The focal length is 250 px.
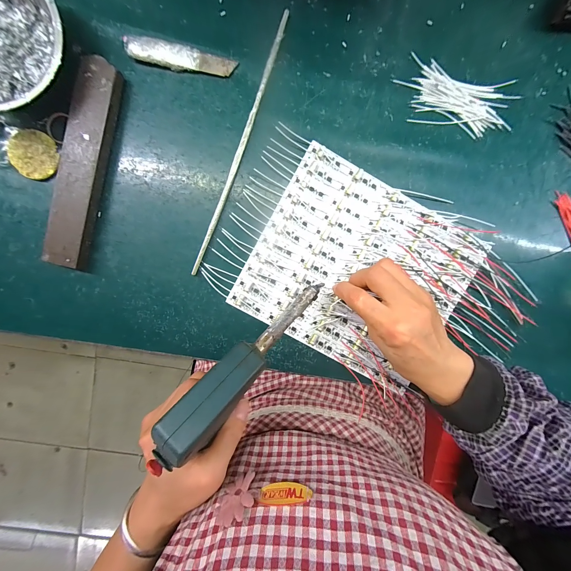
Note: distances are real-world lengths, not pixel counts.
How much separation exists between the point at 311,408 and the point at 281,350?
11.4 centimetres

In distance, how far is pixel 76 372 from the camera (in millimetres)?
1019

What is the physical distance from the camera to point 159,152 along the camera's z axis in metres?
0.256

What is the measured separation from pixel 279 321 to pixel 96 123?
0.255 m

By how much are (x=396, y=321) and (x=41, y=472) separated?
1.765 metres

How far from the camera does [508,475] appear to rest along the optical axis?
24.4cm

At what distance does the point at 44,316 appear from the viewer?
0.896 feet

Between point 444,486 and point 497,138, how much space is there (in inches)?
26.76

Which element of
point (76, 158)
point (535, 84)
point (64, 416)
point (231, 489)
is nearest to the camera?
point (231, 489)

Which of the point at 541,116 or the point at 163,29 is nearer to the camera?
the point at 163,29

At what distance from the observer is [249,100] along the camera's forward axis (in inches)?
10.13

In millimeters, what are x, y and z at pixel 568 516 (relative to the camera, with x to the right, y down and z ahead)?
(249, 203, 218)

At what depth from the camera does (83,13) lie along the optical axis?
24.0 cm

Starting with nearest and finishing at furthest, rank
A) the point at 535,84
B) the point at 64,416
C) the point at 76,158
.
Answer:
1. the point at 76,158
2. the point at 535,84
3. the point at 64,416

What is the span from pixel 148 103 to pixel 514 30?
0.393 m

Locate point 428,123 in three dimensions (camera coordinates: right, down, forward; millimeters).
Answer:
(156, -176, 269)

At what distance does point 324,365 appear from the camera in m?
0.285

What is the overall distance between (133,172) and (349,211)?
0.754 feet

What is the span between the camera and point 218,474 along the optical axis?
7.73 inches

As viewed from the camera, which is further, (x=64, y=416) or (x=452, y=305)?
(x=64, y=416)

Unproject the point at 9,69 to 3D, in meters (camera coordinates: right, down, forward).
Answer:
(-0.260, -0.204, 0.233)

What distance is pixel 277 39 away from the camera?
24.7cm

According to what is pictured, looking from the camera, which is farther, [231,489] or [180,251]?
[180,251]
